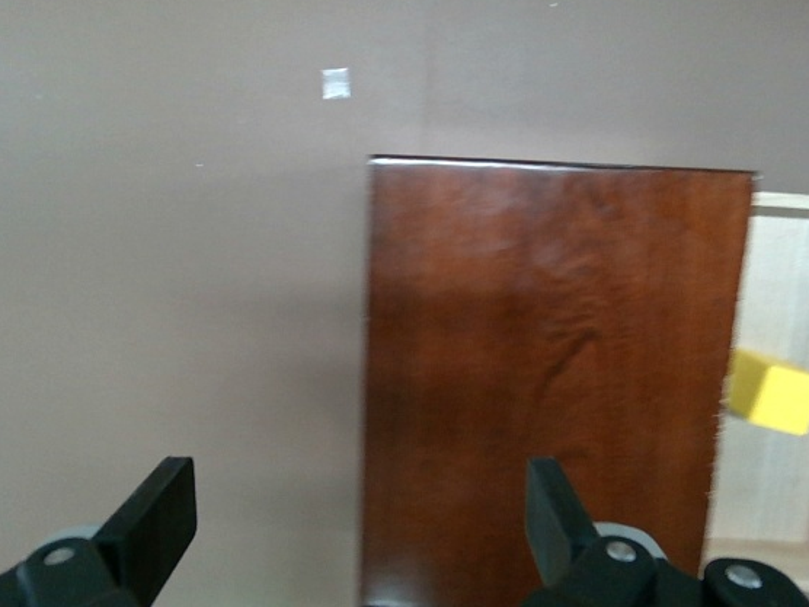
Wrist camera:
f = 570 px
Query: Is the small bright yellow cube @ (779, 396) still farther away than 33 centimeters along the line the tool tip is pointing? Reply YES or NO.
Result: NO.
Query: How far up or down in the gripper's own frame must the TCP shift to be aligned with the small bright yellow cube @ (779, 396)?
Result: Down: 6.5 centimeters.
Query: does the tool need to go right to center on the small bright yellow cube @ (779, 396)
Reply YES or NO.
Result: YES.
